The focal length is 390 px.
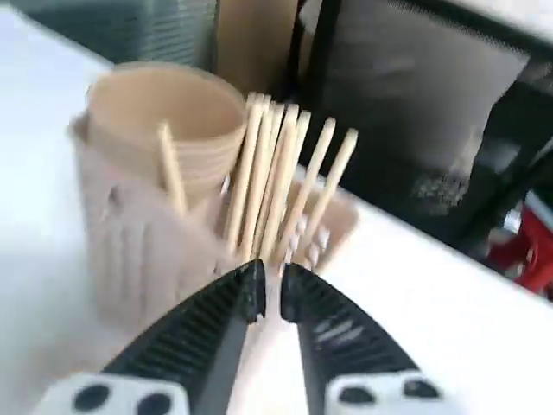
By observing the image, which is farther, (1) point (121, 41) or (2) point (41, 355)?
(1) point (121, 41)

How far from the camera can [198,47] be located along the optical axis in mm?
1100

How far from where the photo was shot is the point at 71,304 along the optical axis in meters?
0.286

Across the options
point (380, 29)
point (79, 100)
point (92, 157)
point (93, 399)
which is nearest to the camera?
point (93, 399)

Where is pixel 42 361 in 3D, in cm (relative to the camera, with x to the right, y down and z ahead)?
(-15.9, 10.0, 25.4)

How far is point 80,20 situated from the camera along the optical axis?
787 mm

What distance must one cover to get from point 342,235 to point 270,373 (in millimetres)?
136

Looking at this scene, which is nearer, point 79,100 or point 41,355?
point 41,355

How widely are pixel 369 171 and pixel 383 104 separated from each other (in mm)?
145

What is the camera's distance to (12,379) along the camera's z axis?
242mm

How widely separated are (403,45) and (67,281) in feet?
1.945

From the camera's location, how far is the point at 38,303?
27.9cm

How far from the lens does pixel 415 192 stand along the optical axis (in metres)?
0.787

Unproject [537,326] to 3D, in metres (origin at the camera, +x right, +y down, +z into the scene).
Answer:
(0.259, 0.123, 0.403)

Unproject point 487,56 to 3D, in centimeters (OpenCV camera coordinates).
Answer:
(30.3, -22.8, 59.0)

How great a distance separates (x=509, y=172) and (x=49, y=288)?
0.692 metres

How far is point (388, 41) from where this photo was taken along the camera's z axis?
651 millimetres

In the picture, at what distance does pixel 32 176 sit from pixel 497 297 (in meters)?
0.479

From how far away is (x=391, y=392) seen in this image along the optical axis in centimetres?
7.4

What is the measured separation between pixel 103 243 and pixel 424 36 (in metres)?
0.584

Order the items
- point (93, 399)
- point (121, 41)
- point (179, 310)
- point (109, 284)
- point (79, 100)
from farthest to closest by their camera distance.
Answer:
point (121, 41) → point (79, 100) → point (109, 284) → point (179, 310) → point (93, 399)

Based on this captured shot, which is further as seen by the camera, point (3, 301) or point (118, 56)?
point (118, 56)

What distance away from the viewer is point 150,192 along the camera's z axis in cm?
18.2
